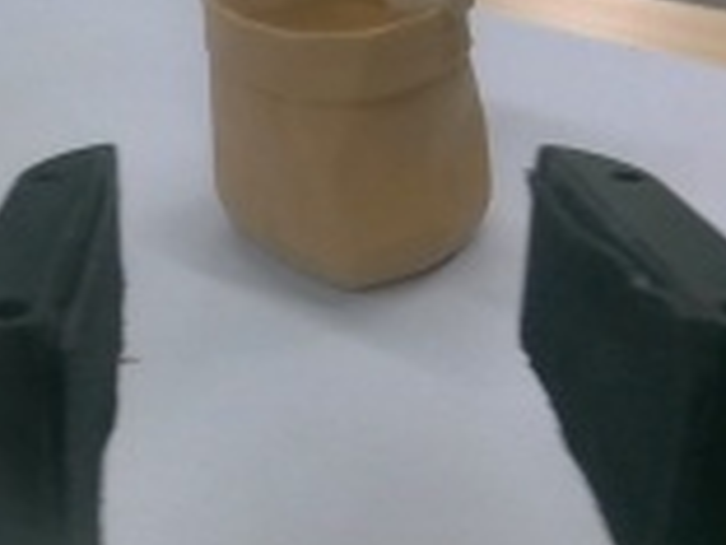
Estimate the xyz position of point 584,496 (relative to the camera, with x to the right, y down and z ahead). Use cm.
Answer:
(4.7, 4.8, 23.5)

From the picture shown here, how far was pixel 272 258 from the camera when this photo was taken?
1.009 ft

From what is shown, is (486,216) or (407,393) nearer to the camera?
(407,393)

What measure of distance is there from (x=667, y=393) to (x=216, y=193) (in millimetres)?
269

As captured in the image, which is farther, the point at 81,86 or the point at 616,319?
the point at 81,86

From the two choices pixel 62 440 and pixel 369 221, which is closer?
pixel 62 440

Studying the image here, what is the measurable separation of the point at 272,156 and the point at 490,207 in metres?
0.08

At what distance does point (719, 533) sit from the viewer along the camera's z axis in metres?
0.08

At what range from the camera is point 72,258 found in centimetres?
7.8

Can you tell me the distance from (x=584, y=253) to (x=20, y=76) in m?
0.37

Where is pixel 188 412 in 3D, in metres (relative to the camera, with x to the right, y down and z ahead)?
(-0.045, 0.035, 0.258)

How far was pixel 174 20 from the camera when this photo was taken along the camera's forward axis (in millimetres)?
454

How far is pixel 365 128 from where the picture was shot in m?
0.27

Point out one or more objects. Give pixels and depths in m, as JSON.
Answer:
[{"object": "pot", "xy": [346, 132], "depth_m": 0.266}]

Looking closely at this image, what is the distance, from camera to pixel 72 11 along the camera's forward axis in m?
0.47

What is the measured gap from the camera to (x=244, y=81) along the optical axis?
0.27 m

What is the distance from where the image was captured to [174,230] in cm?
32.1

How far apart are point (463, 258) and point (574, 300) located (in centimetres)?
21.3
